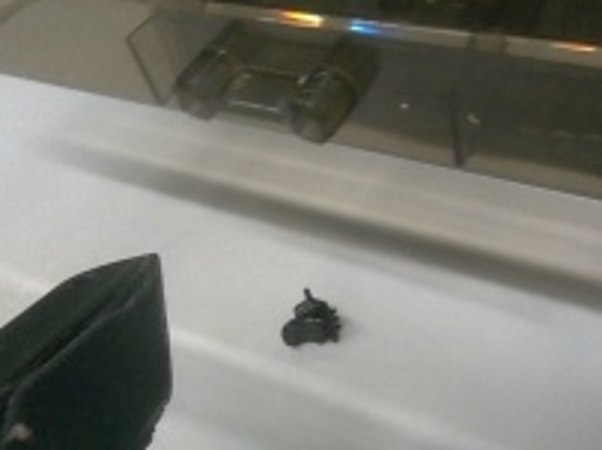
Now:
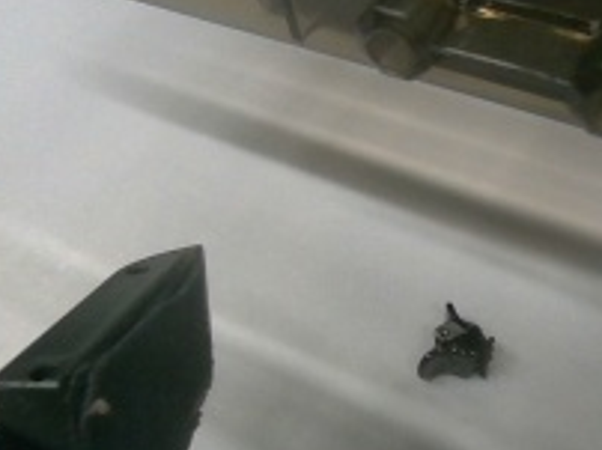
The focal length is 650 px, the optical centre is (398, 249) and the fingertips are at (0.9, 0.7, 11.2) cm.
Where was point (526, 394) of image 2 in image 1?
[373, 354]
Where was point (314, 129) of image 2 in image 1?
[222, 175]
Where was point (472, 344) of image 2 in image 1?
[319, 314]
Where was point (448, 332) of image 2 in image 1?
[304, 308]
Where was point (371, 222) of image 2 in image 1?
[261, 240]
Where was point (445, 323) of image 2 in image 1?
[302, 302]
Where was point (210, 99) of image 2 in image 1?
[140, 159]
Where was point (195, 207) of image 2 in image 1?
[127, 240]
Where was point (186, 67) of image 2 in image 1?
[121, 136]
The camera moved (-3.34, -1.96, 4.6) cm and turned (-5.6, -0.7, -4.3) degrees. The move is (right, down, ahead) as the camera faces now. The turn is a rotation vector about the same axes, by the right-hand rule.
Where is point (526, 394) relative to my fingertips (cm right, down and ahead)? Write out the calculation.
In image 1: (373, 354)
Lens distortion: small
Corrected for the turn = (373, 354) rotated by (5.6, 0.7, 4.3) degrees = (376, 288)
Parallax in x = 376 - 526 = -150 px
Pixels from centre = 376 - 398 = -22 px
Depth = (focal length × move right - pixels from centre × move ahead) / parallax = (650 × (-3.34) - (-22) × 4.6) / (-150) = (-2171 - (-101.2)) / (-150) = -2069.8 / (-150) = 13.8 cm
Right of the camera = (x - centre x) × depth / focal length = (526 - 398) × 13.8 / 650 = 2.7 cm
Down from the camera = (y - centre y) × depth / focal length = (394 - 249) × 13.8 / 650 = 3.1 cm
Offset = (right, down, depth) - fingertips = (2.7, 3.1, 13.8) - (0.9, 0.7, 11.2) = (1.8, 2.4, 2.6) cm
Would the fingertips close on that exact spot? no
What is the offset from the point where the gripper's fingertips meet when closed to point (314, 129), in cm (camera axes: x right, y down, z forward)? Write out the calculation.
In image 1: (222, 175)
Lens distortion: small
Corrected for the turn = (222, 175) rotated by (5.6, 0.7, 4.3) degrees = (236, 97)
Parallax in x = 236 - 314 = -78 px
Pixels from centre = 236 - 398 = -162 px
Depth = (focal length × move right - pixels from centre × move ahead) / parallax = (650 × (-3.34) - (-162) × 4.6) / (-78) = (-2171 - (-745.2)) / (-78) = -1425.8 / (-78) = 18.3 cm
Right of the camera = (x - centre x) × depth / focal length = (314 - 398) × 18.3 / 650 = -2.4 cm
Down from the camera = (y - centre y) × depth / focal length = (129 - 249) × 18.3 / 650 = -3.4 cm
Offset = (right, down, depth) - fingertips = (-2.4, -3.4, 18.3) - (0.9, 0.7, 11.2) = (-3.3, -4.1, 7.1) cm
Would the fingertips close on that exact spot? no
